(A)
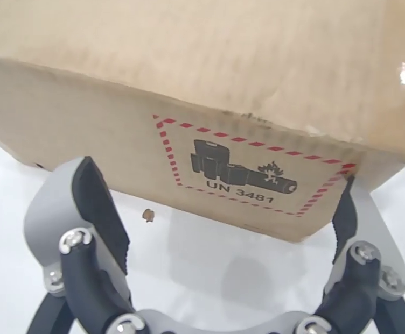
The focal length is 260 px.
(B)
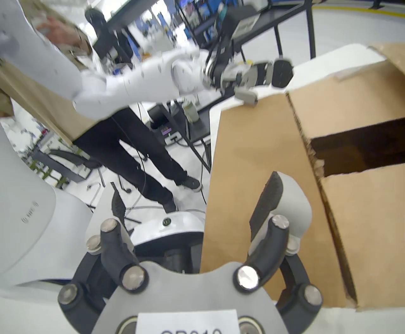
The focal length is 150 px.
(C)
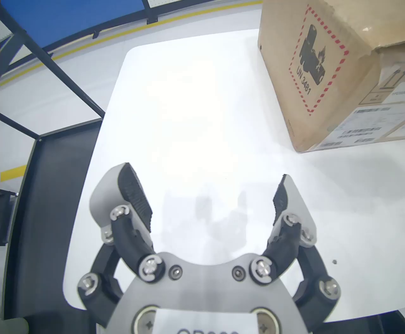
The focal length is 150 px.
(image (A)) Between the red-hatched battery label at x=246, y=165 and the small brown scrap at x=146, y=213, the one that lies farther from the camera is the small brown scrap.
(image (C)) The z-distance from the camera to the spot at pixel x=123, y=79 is 36cm.
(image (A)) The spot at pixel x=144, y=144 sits 14cm from the camera.
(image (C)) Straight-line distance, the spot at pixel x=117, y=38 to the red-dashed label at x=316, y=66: 226cm.
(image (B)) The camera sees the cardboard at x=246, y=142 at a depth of 24cm.
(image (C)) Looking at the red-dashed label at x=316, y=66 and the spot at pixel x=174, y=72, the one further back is the spot at pixel x=174, y=72.
